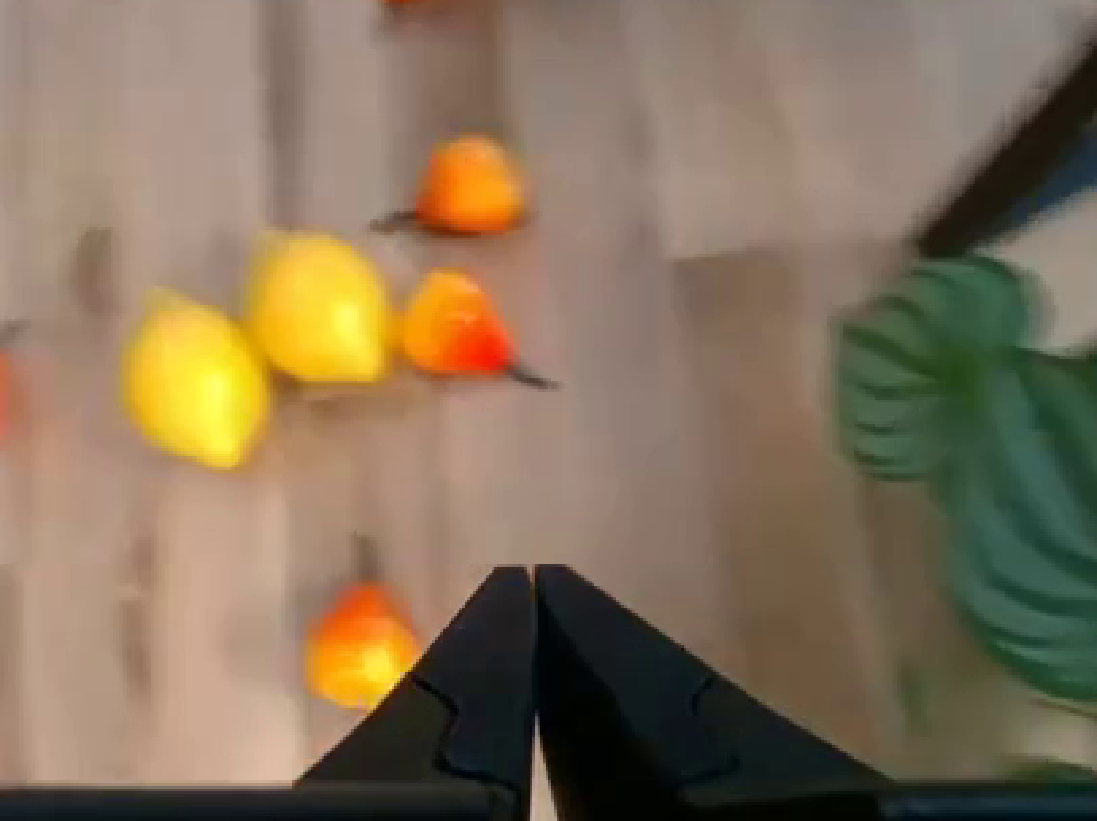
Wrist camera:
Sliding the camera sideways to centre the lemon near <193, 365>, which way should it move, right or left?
Left

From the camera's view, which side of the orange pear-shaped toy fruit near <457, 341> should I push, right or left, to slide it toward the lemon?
Right

